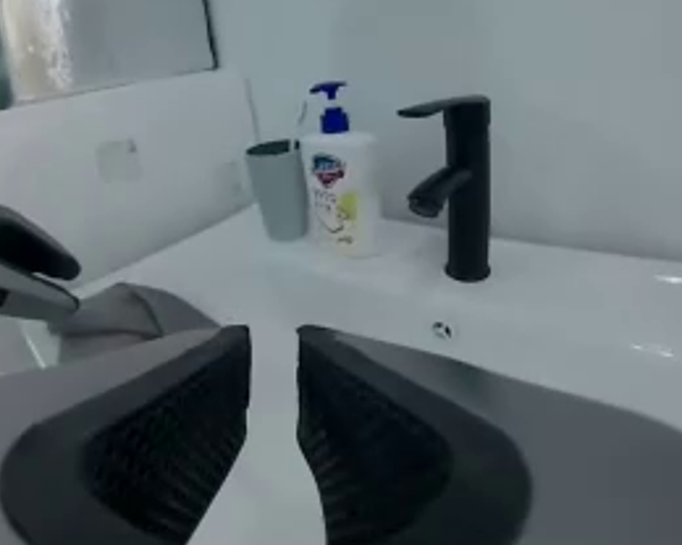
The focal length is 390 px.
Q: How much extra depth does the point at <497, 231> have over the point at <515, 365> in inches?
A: 4.3
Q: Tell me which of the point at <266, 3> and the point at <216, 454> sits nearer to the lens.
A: point at <216, 454>
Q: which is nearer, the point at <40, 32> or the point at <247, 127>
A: point at <40, 32>
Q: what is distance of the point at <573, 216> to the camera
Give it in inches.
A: 16.4
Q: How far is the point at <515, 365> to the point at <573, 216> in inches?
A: 6.9
